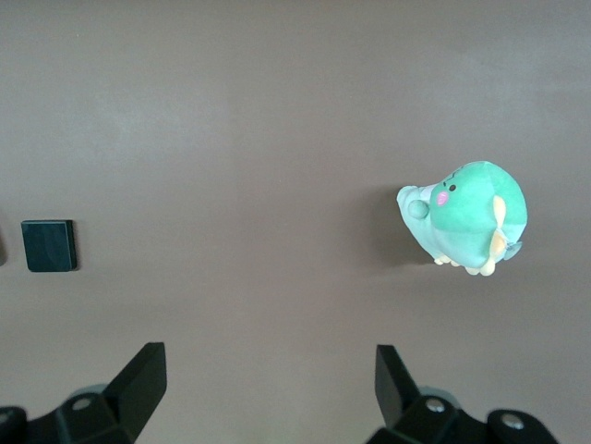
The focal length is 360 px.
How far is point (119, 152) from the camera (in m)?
0.558
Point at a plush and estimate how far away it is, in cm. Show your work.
Pixel: (466, 219)
Edges: (451, 174), (487, 274)
Apparent size = √((487 - 451)² + (274 - 174)²) = 106 px
Real size ≈ 12.4 cm
Distance from the camera = focal length × real size / apparent size = 360 × 12.4 / 106 = 42.1 cm
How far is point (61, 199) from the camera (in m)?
0.571
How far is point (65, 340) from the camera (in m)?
0.611
